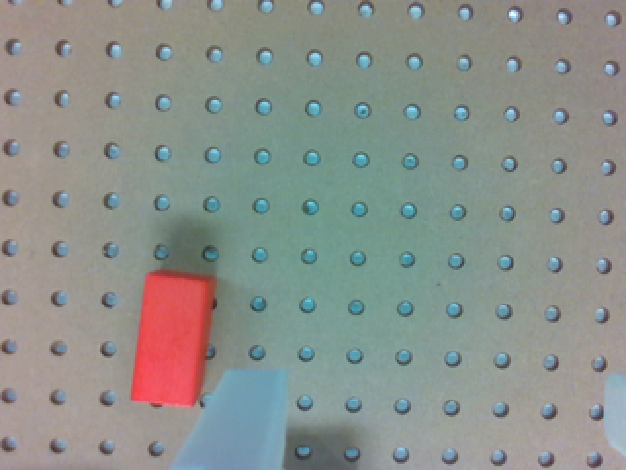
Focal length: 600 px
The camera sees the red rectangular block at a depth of 0.28 metres.
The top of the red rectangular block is 0.03 metres above the tabletop.
